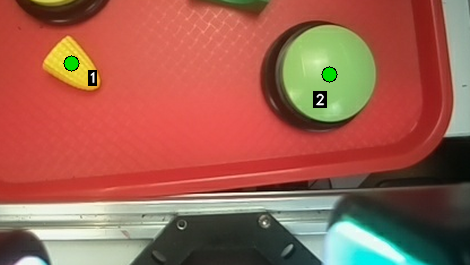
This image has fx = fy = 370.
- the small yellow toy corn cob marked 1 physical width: 2.6 cm.
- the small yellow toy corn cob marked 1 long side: 4.2 cm.
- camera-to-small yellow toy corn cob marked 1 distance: 27.0 cm.
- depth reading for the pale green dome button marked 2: 24.9 cm.
